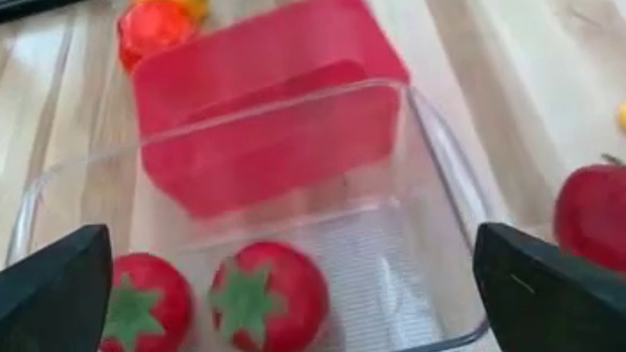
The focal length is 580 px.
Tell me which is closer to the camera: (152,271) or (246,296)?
(246,296)

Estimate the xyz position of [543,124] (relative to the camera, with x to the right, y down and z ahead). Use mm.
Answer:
(157, -36, 417)

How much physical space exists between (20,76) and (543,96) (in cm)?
48.9

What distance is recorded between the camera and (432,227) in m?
0.384

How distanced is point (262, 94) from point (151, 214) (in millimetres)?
138

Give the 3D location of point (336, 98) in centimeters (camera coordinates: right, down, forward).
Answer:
(1.3, -4.6, 33.9)

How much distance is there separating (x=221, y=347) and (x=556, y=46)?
0.330m

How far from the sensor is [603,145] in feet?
1.307

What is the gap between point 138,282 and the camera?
329 millimetres

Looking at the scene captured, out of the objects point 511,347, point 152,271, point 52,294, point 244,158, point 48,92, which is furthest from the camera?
point 48,92

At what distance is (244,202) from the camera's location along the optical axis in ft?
1.353

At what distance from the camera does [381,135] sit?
38.9cm

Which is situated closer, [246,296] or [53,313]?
[53,313]

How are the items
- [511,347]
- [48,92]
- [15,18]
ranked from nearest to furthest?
1. [511,347]
2. [48,92]
3. [15,18]

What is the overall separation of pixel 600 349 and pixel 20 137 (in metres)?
0.534

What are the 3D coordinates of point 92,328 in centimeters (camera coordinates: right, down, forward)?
(-3.7, 2.6, 9.3)

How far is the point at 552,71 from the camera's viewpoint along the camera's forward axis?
44.2cm

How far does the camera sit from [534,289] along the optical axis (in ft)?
0.304

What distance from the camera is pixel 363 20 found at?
44.0 centimetres

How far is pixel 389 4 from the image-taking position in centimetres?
51.9

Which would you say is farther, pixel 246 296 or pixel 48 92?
pixel 48 92

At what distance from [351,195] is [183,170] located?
0.119 meters

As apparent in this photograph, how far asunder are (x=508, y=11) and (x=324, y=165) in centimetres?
21.6
